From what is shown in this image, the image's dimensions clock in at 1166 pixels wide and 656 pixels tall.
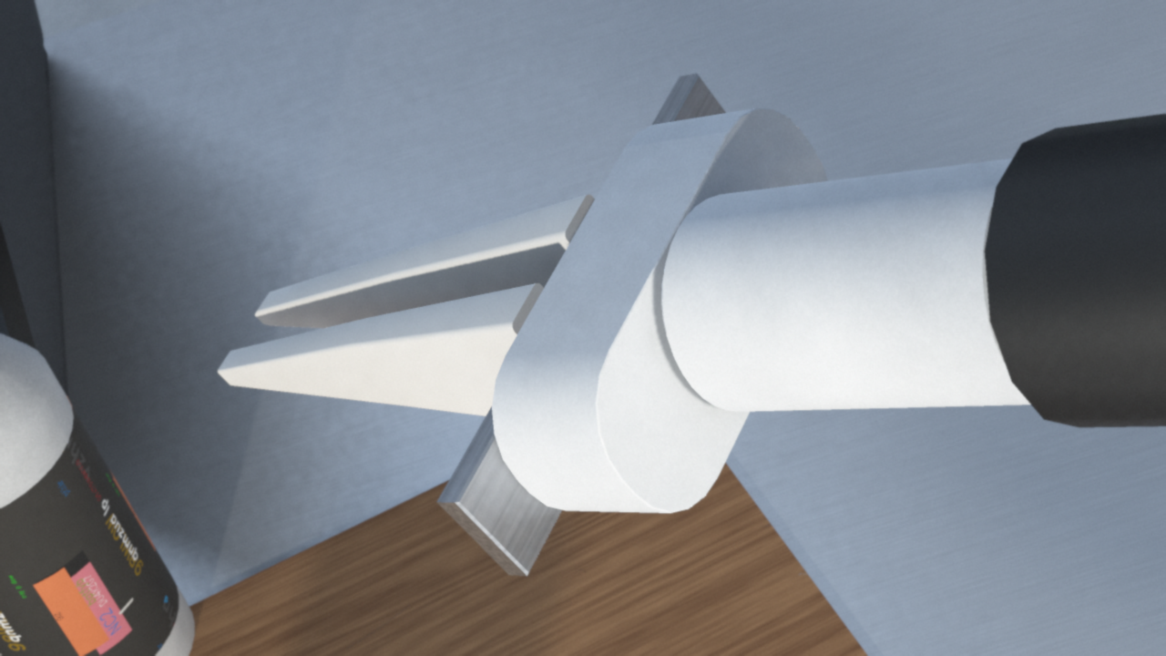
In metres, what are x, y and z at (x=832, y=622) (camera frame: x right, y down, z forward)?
(0.080, 0.095, 0.640)

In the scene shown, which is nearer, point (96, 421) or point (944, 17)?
point (96, 421)

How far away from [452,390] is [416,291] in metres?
0.03

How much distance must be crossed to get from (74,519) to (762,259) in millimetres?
355

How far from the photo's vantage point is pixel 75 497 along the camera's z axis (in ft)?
2.09

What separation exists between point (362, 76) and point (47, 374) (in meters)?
0.36

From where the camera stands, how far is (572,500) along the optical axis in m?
0.38

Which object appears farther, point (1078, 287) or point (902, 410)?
point (902, 410)

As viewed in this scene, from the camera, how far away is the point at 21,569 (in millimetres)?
633

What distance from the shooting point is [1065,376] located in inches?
12.19

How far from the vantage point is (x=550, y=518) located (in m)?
0.39

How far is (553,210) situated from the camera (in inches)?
16.17

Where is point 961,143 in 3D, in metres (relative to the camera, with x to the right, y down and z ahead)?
(0.153, -0.075, 0.807)

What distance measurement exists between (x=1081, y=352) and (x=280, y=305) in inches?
9.11

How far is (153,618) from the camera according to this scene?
2.227 ft

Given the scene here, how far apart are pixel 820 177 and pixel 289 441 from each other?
40.9 centimetres

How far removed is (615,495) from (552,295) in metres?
0.04

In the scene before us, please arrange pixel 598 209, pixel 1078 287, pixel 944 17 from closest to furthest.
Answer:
pixel 1078 287, pixel 598 209, pixel 944 17

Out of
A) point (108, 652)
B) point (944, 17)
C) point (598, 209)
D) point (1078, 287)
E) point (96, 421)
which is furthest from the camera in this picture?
point (944, 17)

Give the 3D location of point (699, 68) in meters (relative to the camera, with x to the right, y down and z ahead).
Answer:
(0.052, -0.116, 0.892)

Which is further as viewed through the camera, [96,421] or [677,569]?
[96,421]

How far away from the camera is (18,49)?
897 mm

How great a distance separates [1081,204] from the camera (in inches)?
11.95
